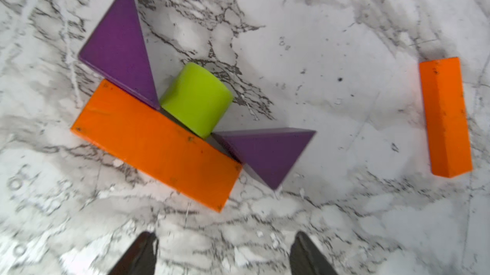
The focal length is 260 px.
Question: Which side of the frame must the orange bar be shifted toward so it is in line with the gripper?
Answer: right

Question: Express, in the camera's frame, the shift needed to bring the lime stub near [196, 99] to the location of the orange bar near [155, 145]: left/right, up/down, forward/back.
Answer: 2.1cm to the left, 2.3cm down and 0.5cm back

